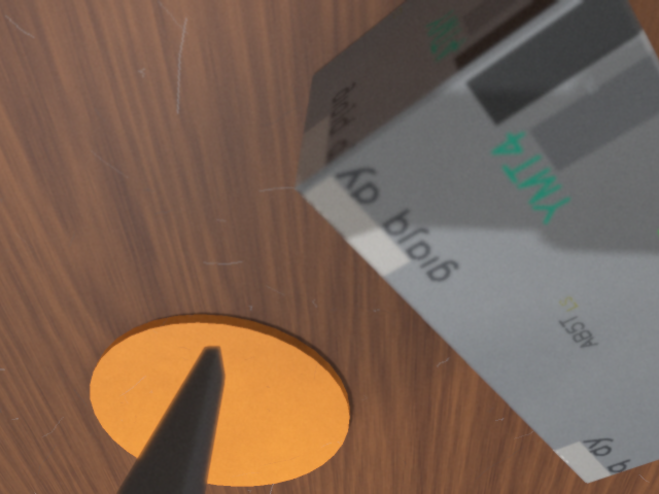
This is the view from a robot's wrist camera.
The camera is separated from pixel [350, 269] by nineteen centimetres.
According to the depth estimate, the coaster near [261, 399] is twenty-two centimetres from the camera.
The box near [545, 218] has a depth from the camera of eleven centimetres.
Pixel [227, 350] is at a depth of twenty centimetres.
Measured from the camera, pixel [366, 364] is twenty-one centimetres away.
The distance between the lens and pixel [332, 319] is twenty centimetres.
